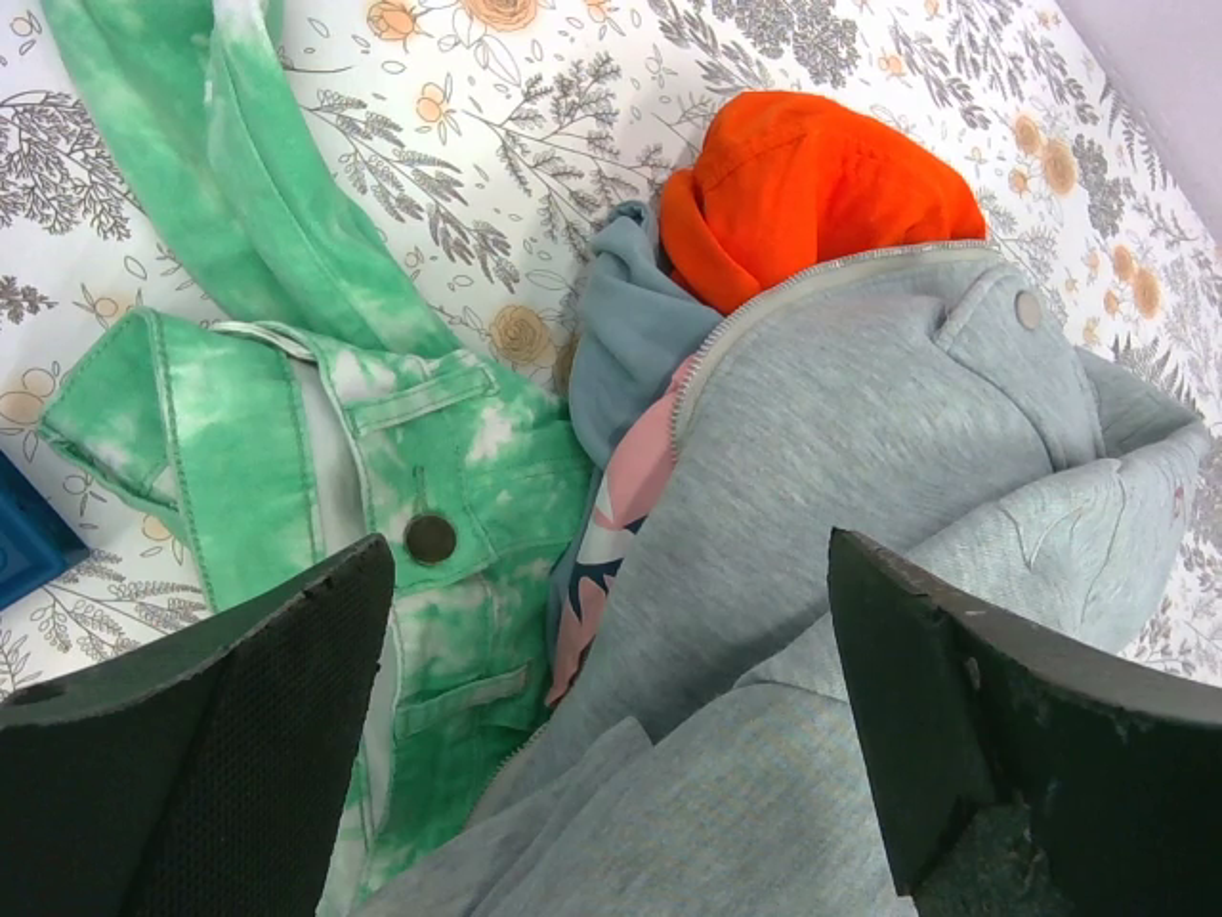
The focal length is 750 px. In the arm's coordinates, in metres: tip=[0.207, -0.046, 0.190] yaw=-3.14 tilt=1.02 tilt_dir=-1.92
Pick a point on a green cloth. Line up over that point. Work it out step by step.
Green cloth: at (298, 428)
Going straight down, the gripper lands at: (434, 537)
Gap right in the picture ~ -0.045 m
Gap up in the picture ~ 0.035 m
Picture right, in the arm's axes = (cos(yaw), sin(yaw)) = (cos(-3.14), sin(-3.14)) = (-1.000, -0.002)
Picture up, in the arm's axes = (-sin(yaw), cos(yaw)) = (0.002, -1.000)
Move = gap right * picture right + gap up * picture up = -0.045 * (-1.000, -0.002) + 0.035 * (0.002, -1.000) = (0.045, -0.035) m
New position = tip + move = (0.207, -0.046) + (0.045, -0.035) = (0.252, -0.081) m
Length of the move = sqrt(0.045**2 + (-0.035)**2) = 0.057 m
Already lined up (within 0.02 m)? 0.057 >= 0.02, so no
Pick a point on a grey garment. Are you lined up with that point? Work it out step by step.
Grey garment: at (884, 402)
Going straight down, the gripper lands at: (434, 537)
Gap right in the picture ~ 0.120 m
Gap up in the picture ~ 0.044 m
Picture right, in the arm's axes = (cos(yaw), sin(yaw)) = (cos(-3.14), sin(-3.14)) = (-1.000, -0.002)
Picture up, in the arm's axes = (-sin(yaw), cos(yaw)) = (0.002, -1.000)
Move = gap right * picture right + gap up * picture up = 0.120 * (-1.000, -0.002) + 0.044 * (0.002, -1.000) = (-0.120, -0.044) m
New position = tip + move = (0.207, -0.046) + (-0.120, -0.044) = (0.087, -0.090) m
Length of the move = sqrt((-0.120)**2 + (-0.044)**2) = 0.128 m
Lined up (within 0.02 m)? 0.128 >= 0.02, so no
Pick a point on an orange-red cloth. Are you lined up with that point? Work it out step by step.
Orange-red cloth: at (799, 182)
Going straight down, the gripper lands at: (434, 537)
Gap right in the picture ~ 0.124 m
Gap up in the picture ~ 0.135 m
Picture right, in the arm's axes = (cos(yaw), sin(yaw)) = (cos(-3.14), sin(-3.14)) = (-1.000, -0.002)
Picture up, in the arm's axes = (-sin(yaw), cos(yaw)) = (0.002, -1.000)
Move = gap right * picture right + gap up * picture up = 0.124 * (-1.000, -0.002) + 0.135 * (0.002, -1.000) = (-0.124, -0.135) m
New position = tip + move = (0.207, -0.046) + (-0.124, -0.135) = (0.083, -0.181) m
Length of the move = sqrt((-0.124)**2 + (-0.135)**2) = 0.183 m
Lined up (within 0.02 m)? 0.183 >= 0.02, so no
